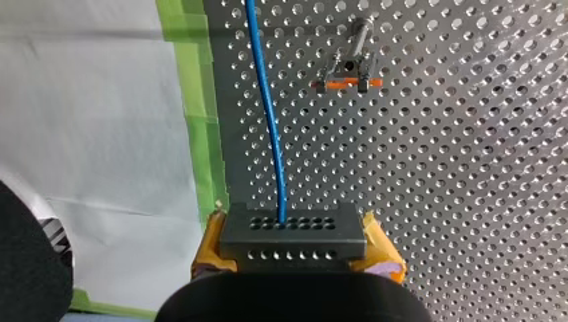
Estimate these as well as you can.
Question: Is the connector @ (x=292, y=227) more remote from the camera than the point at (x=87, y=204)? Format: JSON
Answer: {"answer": false}

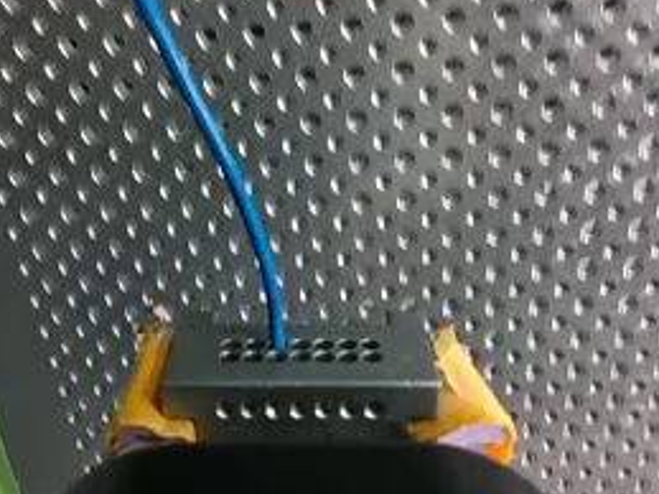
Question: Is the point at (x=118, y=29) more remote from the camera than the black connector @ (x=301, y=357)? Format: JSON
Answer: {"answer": true}

